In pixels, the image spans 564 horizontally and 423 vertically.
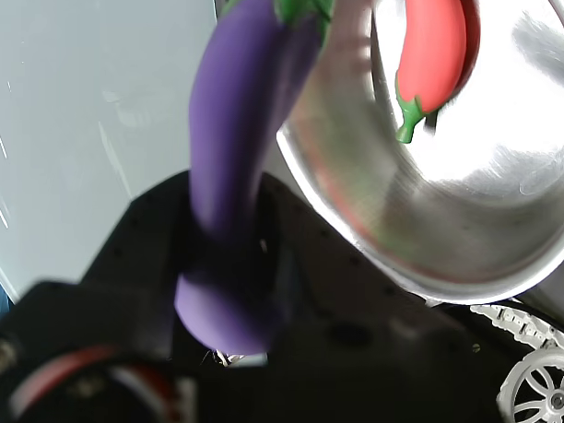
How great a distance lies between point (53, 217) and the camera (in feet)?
1.332

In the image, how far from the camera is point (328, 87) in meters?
0.272

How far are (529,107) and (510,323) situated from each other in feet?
0.576

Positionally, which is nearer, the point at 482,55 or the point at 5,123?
the point at 482,55

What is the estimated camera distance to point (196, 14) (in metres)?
0.408

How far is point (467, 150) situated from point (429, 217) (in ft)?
0.181

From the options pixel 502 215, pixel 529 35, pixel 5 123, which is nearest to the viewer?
pixel 529 35

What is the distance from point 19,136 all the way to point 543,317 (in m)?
0.522

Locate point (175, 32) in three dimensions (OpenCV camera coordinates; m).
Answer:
(-0.120, -0.205, 0.405)

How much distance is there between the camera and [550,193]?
20.1cm

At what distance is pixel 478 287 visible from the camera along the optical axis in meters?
0.181

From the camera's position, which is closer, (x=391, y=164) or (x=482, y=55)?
(x=482, y=55)

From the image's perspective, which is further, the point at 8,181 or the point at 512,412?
the point at 8,181

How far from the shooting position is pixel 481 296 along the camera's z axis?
0.576ft

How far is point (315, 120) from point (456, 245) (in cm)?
12.9

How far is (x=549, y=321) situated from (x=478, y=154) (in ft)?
0.478

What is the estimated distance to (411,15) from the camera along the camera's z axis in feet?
0.656

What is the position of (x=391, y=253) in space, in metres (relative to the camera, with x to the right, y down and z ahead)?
(0.069, 0.027, 0.243)

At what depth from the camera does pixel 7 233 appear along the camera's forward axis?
372mm

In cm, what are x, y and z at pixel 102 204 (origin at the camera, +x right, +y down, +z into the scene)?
(-21.5, -0.9, 44.2)

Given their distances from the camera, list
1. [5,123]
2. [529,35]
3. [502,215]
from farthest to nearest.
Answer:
[5,123]
[502,215]
[529,35]

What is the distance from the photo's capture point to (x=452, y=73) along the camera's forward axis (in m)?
0.214

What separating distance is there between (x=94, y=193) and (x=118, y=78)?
139 millimetres
